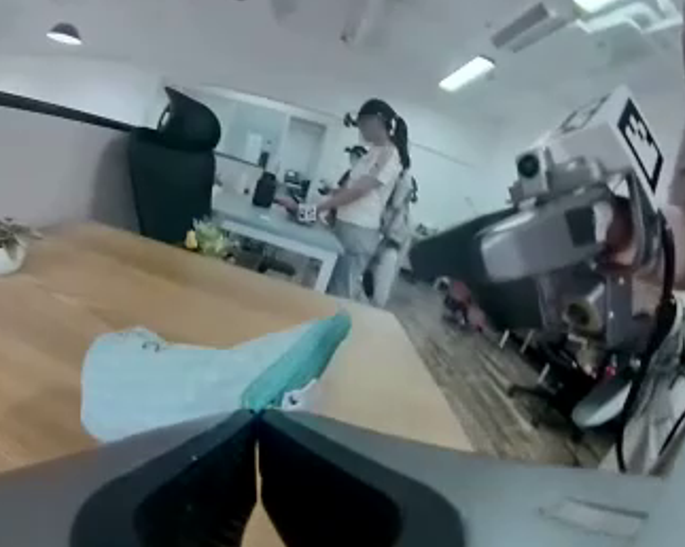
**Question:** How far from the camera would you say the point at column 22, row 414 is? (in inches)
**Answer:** 6.5 in

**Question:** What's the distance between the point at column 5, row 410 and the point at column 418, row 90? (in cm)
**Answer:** 624.3 cm

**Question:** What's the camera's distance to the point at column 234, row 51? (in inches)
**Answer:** 176.5 in

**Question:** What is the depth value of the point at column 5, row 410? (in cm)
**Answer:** 15.8 cm

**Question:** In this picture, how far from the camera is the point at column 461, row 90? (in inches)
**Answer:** 207.9 in

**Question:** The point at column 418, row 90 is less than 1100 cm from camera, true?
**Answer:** yes

